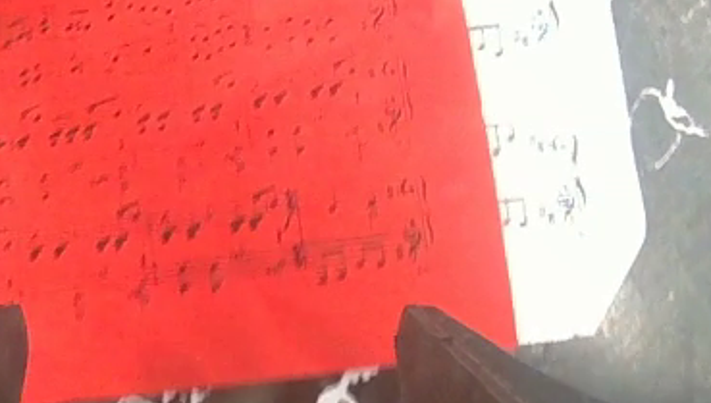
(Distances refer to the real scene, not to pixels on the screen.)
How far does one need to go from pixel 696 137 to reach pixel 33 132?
19.6 centimetres

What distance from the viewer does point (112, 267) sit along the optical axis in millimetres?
246

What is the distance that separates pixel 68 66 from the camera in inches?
10.00

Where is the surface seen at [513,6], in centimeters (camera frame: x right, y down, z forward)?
(4.5, -5.7, 25.7)

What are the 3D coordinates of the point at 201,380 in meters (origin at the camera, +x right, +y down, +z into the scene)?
(-0.046, 0.053, 0.241)

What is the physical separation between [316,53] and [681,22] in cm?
10.4

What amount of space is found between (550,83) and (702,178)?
4.9 cm

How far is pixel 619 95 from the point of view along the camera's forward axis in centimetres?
25.5

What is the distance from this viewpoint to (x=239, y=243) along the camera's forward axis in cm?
24.7

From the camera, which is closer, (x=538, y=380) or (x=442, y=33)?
(x=538, y=380)

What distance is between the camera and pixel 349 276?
24.7 centimetres

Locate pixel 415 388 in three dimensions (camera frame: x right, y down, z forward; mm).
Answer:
(9, 31, 140)

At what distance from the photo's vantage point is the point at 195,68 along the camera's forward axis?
25.4cm

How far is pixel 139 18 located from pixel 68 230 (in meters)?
0.07

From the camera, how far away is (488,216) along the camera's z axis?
0.25 meters

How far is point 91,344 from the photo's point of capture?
9.50 inches

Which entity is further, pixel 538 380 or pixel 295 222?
pixel 295 222

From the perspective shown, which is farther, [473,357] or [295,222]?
[295,222]

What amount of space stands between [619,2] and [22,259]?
193mm

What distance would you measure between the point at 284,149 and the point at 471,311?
0.07m

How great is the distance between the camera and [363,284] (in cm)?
24.6
